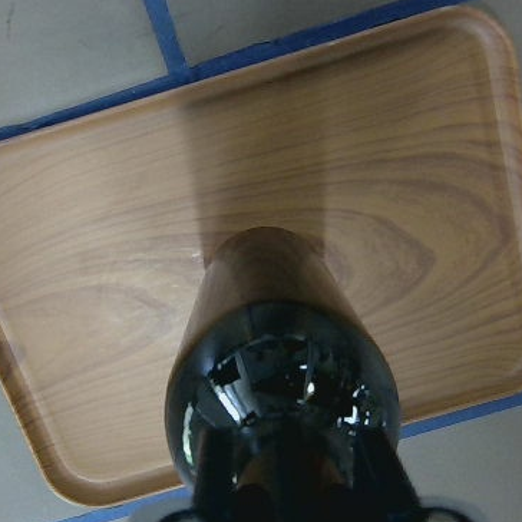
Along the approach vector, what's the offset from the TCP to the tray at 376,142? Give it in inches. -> Roughly 7.9 in.
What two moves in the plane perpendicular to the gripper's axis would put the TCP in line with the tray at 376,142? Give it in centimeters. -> It's 5.7 cm right and 8.2 cm up in the gripper's frame.
